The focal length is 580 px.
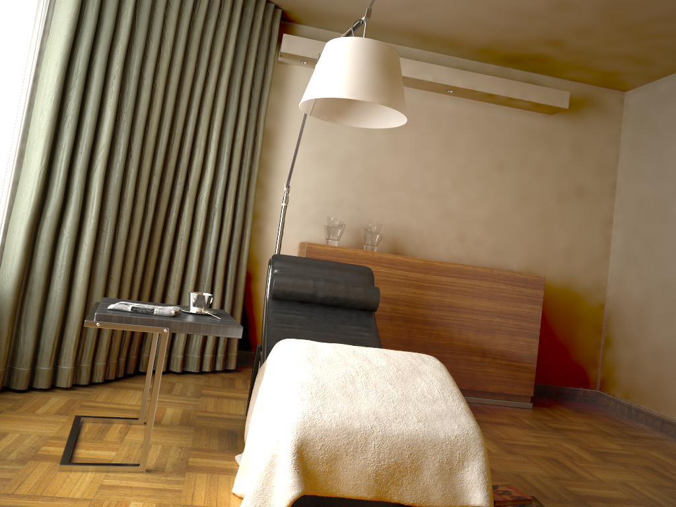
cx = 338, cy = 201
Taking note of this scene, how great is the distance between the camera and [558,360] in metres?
4.46

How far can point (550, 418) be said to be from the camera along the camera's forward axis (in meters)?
3.74

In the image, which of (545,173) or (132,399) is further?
(545,173)

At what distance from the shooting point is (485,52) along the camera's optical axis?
14.1 ft

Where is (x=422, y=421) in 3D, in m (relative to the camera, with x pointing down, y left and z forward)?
(0.65, -0.25, 1.71)

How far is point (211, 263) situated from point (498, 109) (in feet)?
8.13

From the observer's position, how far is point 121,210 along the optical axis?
10.1ft

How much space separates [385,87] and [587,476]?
198cm

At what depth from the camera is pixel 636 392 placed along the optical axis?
4095 millimetres

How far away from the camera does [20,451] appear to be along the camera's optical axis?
6.67 feet

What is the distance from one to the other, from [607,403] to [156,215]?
11.6ft

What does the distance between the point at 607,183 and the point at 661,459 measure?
2205 mm

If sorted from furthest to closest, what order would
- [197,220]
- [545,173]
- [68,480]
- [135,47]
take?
[545,173]
[197,220]
[135,47]
[68,480]

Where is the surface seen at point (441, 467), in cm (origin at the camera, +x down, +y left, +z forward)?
(74, -29, 163)

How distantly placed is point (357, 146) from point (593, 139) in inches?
76.1

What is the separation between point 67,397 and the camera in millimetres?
2743

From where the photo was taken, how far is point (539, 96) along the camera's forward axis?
433 cm

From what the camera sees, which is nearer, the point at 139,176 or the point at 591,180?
the point at 139,176

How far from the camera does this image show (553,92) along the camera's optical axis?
14.3 feet

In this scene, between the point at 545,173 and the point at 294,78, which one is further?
the point at 545,173

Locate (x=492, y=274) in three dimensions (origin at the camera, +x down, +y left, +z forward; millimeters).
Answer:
(496, -1043, 3944)

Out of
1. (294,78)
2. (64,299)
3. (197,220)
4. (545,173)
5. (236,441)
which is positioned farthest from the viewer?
(545,173)

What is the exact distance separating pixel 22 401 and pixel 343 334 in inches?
57.9
